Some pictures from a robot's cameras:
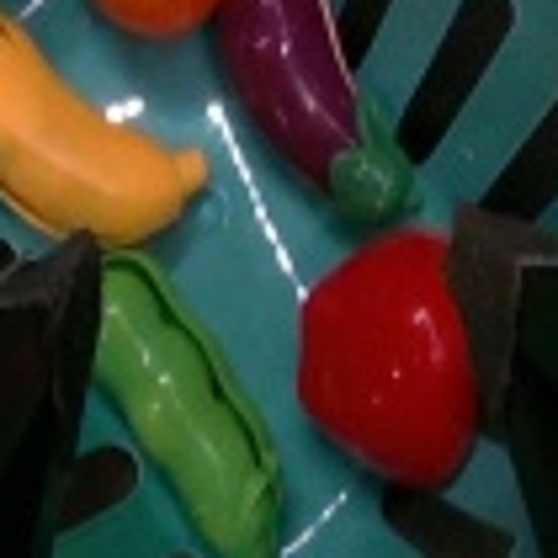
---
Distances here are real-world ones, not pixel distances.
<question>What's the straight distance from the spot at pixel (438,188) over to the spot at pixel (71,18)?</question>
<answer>Straight line: 13.4 centimeters.</answer>
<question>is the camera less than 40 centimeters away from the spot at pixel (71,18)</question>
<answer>yes</answer>
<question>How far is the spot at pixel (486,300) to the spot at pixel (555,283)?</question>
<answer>Around 2.1 centimeters.</answer>
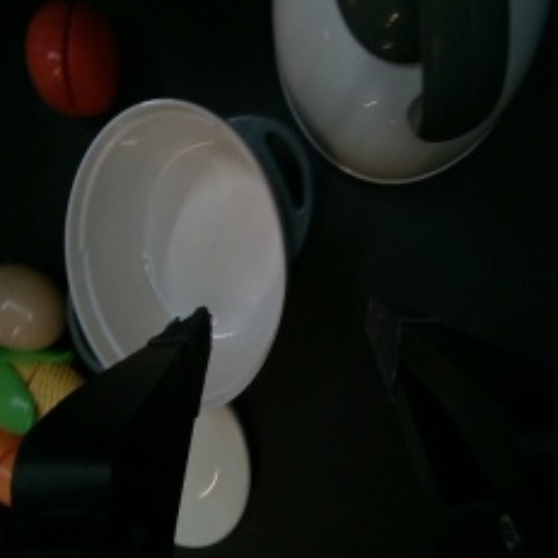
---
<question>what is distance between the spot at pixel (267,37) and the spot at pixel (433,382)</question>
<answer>Close to 15.4 centimeters.</answer>
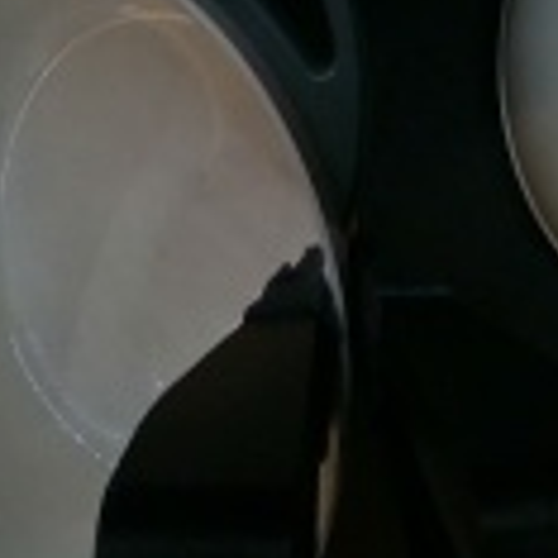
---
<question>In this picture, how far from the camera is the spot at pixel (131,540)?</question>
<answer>It's roughly 7.3 centimeters from the lens.</answer>
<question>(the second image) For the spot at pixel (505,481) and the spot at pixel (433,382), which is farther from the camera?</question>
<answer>The spot at pixel (433,382) is further.</answer>
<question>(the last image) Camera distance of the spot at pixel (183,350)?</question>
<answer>16.6 centimeters or so.</answer>
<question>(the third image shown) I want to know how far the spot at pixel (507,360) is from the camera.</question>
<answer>I'd say 9.5 centimeters.</answer>
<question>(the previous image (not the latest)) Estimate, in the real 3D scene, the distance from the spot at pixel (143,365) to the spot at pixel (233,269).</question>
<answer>Estimated: 11.1 centimeters.</answer>
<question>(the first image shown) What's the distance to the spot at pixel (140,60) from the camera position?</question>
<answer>The spot at pixel (140,60) sits about 28.4 centimeters away.</answer>
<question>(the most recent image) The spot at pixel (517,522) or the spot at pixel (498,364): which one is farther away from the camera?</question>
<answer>The spot at pixel (498,364), by depth.</answer>
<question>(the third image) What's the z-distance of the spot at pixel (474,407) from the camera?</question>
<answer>It's about 8.6 centimeters away.</answer>
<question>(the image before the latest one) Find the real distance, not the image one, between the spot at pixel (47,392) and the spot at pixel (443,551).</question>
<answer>It comes to 24.7 centimeters.</answer>
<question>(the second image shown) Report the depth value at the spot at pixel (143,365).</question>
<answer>It's about 9.9 centimeters away.</answer>
